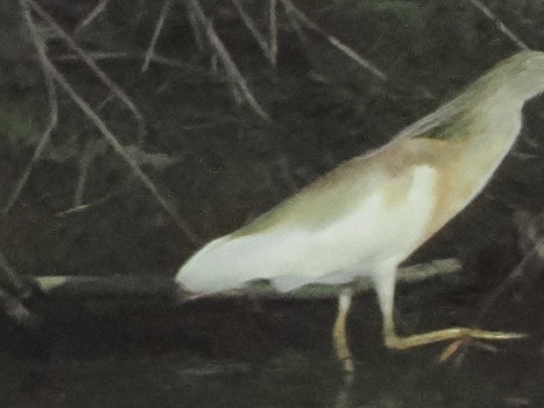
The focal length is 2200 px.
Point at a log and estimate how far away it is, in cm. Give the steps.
Position in the image: (171, 290)
Opposite edges: (41, 290), (457, 270)
Size in pixels = √((457 - 41)² + (290 - 270)²) = 416 px
Physical size ≈ 34.9 cm
Distance = focal length · physical size / size in pixels = 2200 · 34.9 / 416 = 184.6 cm
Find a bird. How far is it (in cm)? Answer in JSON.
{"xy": [387, 205], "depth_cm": 176.6}
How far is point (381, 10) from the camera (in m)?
1.98
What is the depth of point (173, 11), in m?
1.99
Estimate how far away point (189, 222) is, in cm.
186.8
